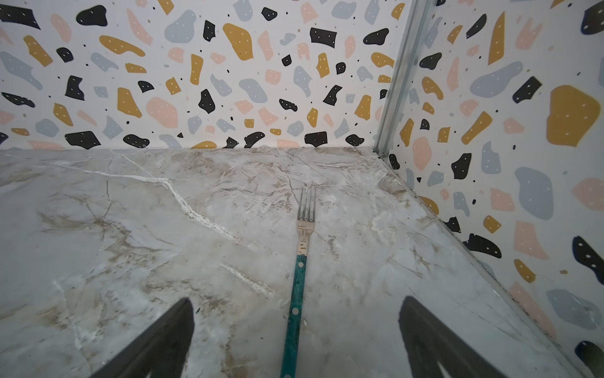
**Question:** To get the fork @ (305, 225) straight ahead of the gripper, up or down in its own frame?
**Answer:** down

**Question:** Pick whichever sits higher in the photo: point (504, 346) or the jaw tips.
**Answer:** the jaw tips

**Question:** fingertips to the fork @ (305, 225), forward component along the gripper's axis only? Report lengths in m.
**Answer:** 0.173

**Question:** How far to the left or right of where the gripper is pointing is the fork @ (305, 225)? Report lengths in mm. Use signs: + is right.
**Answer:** +14

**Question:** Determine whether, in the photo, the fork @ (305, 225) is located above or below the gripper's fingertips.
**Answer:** above

